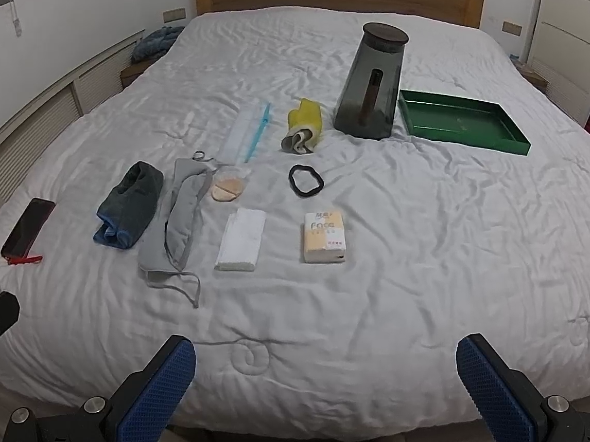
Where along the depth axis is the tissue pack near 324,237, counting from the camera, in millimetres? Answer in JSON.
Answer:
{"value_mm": 463}
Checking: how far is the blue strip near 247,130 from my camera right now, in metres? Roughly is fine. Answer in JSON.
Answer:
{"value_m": 0.68}
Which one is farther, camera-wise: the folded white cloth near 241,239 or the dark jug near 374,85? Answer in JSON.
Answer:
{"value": "dark jug"}
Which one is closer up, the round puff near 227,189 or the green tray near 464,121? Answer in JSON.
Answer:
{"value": "round puff"}
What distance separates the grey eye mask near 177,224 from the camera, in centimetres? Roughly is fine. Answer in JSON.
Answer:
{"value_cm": 48}
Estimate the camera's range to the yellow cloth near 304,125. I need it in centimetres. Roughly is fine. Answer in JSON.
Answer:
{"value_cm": 60}
